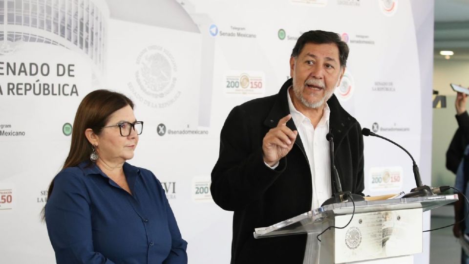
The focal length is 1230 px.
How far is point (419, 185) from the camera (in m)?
3.369
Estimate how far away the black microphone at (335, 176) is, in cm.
329.2
